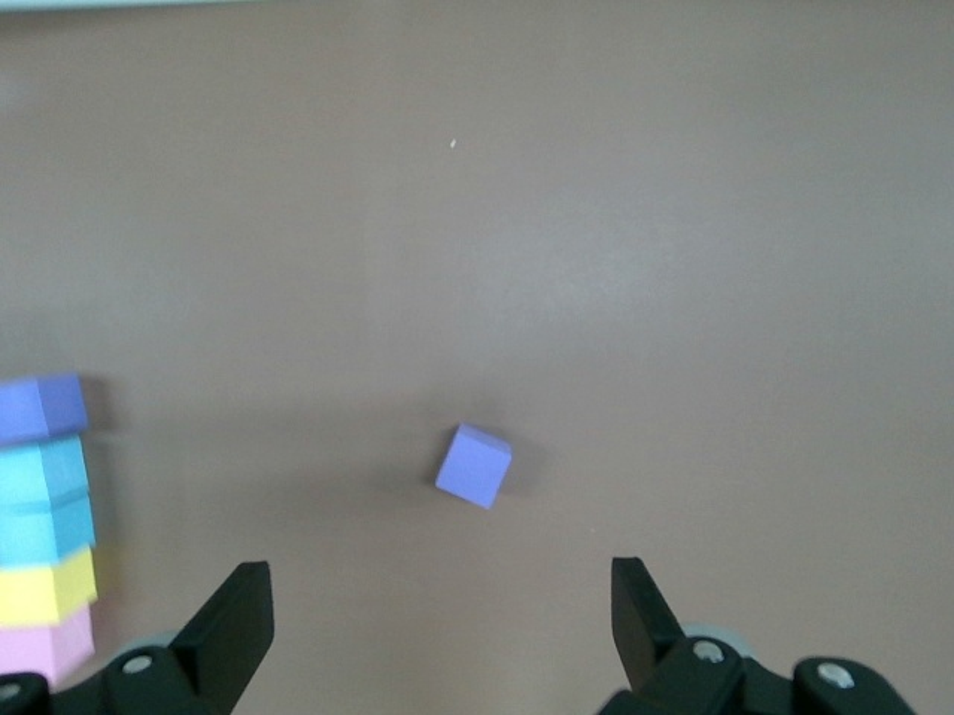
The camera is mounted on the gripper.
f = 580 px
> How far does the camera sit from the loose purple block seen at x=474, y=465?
About 23.0 inches.
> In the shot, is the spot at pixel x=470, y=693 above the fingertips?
No.
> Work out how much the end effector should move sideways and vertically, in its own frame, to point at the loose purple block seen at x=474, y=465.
Right 0.3 inches / down 3.8 inches.
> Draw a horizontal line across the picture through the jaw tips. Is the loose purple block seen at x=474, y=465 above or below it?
Above.
